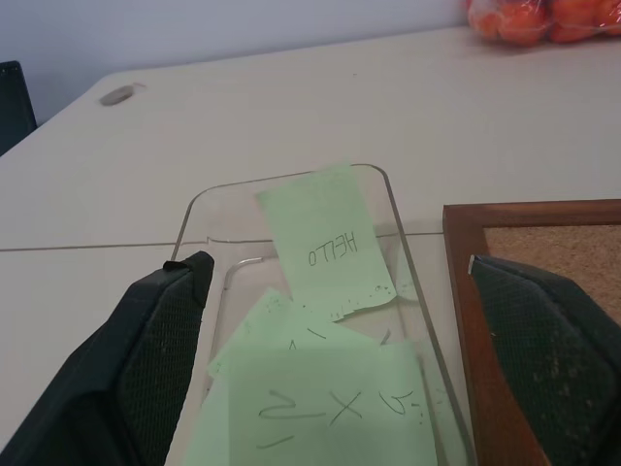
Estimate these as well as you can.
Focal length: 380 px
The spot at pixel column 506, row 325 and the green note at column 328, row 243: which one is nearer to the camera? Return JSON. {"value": "spot at pixel column 506, row 325"}
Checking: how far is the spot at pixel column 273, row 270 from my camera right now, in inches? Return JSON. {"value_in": 9}
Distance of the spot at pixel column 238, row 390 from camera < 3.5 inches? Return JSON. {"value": false}
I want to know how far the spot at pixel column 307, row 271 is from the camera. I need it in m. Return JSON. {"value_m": 0.21}
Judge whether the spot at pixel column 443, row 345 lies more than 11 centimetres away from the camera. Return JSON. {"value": true}
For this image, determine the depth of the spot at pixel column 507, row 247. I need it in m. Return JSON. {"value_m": 0.21}
